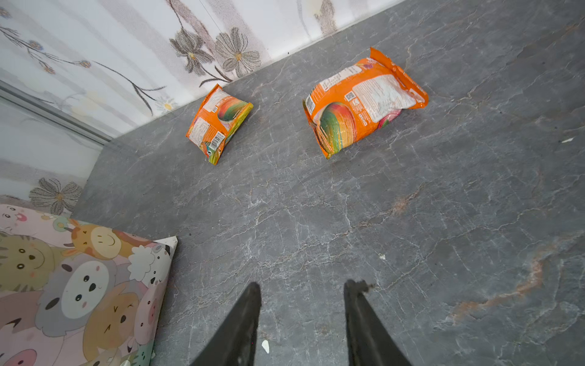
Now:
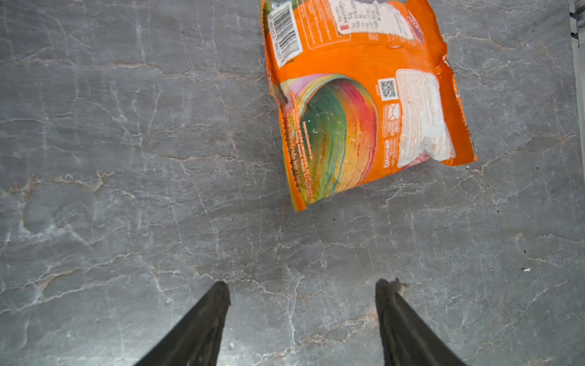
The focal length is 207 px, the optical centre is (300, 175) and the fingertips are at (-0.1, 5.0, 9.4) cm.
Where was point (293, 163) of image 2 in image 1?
[321, 143]
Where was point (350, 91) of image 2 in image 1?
[333, 106]
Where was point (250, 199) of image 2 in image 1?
[316, 171]
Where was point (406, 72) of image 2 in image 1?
[358, 85]
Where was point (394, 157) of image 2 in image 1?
[368, 119]
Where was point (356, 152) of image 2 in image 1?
[345, 126]
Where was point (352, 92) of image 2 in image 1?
[334, 106]
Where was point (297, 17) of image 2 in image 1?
[312, 97]
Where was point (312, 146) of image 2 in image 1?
[326, 133]
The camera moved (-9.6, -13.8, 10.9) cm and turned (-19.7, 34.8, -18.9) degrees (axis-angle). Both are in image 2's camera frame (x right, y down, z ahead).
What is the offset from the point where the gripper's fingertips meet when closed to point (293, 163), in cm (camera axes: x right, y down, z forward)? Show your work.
Match in image 1: (321, 143)
Lens distortion: small
Without the rotation = (321, 143) rotated by (19.7, -34.8, 18.9) degrees = (208, 39)
Parallax in y = 39 - 163 = -124 px
Pixels from centre = 39 - 175 = -136 px
Depth = (focal length · move down - pixels from centre · move ahead) / parallax = (207 · (-13.8) - (-136) · 10.9) / (-124) = (-2856.6 - (-1482.4)) / (-124) = -1374.2 / (-124) = 11.1 cm
Right of the camera = (x - centre x) · depth / focal length = (293 - 300) · 11.1 / 207 = -0.4 cm
Down from the camera = (y - centre y) · depth / focal length = (163 - 175) · 11.1 / 207 = -0.6 cm
Offset = (right, down, depth) - fingertips = (-0.4, -0.6, 11.1) - (-0.1, 5.0, 9.4) = (-0.3, -5.6, 1.7) cm
Would the fingertips close on that exact spot? no
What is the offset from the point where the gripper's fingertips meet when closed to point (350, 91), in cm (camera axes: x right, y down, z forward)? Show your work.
Match in image 1: (333, 106)
Lens distortion: small
Without the rotation = (333, 106) rotated by (19.7, -34.8, 18.9) degrees = (238, 0)
Parallax in x = 238 - 350 = -112 px
Pixels from centre = 238 - 300 = -62 px
Depth = (focal length · move right - pixels from centre · move ahead) / parallax = (207 · (-9.6) - (-62) · 10.9) / (-112) = (-1987.2 - (-675.8)) / (-112) = -1311.4 / (-112) = 11.7 cm
Right of the camera ≈ 2.8 cm
Down from the camera ≈ -4.5 cm
Offset = (right, down, depth) - fingertips = (2.8, -4.5, 11.7) - (-0.1, 5.0, 9.4) = (2.9, -9.5, 2.3) cm
Would the fingertips close on that exact spot? no
